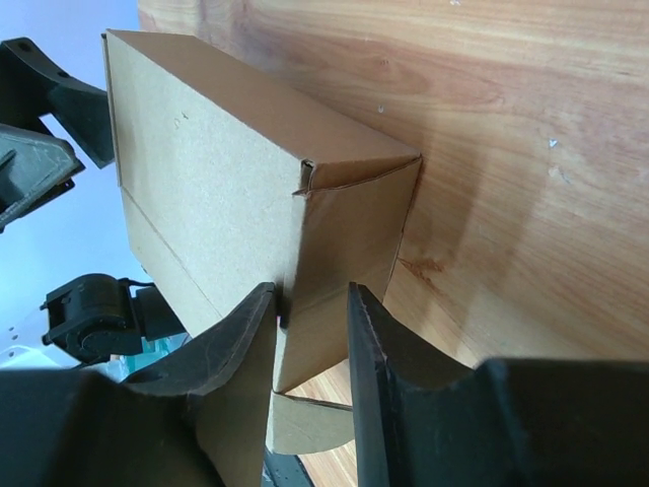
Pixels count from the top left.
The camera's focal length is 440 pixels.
Compute the depth of the point at (x=344, y=274) in camera coordinates. Use centimeters.
15.0 centimetres
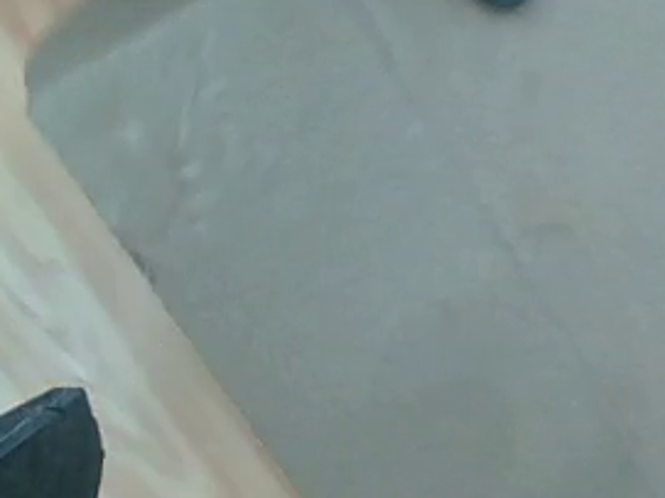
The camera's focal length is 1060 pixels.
Compute the depth of the point at (x=656, y=459) in camera coordinates. Use centimeters.
17.6 centimetres
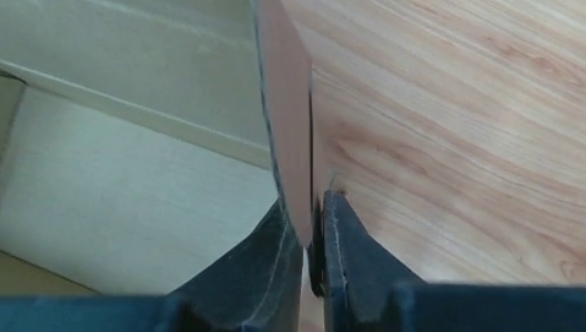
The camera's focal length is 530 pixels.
Compute the depth of the point at (x=268, y=331) in camera coordinates. Use centimeters.
6.8 centimetres
